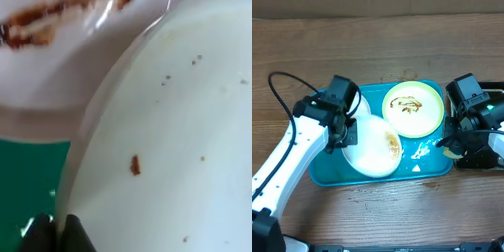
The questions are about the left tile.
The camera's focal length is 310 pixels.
the spot at pixel (33, 215) farther than the orange-stained white plate located at (207, 140) by (millimetres) = 83
camera depth of the brown-streaked white plate located at (37, 54) (millimetres) = 177
range the orange-stained white plate located at (207, 140) to the brown-streaked white plate located at (37, 54) (millimetres) = 108
less depth (the spot at pixel (104, 62) vs the spot at pixel (218, 171)) = spot at pixel (218, 171)
farther from lens, the spot at pixel (149, 185) or the spot at pixel (40, 46) = spot at pixel (40, 46)
viewer distance to the spot at pixel (88, 77) (millimetres) = 186
lens-to-spot at pixel (60, 72) distance (millimetres) = 182
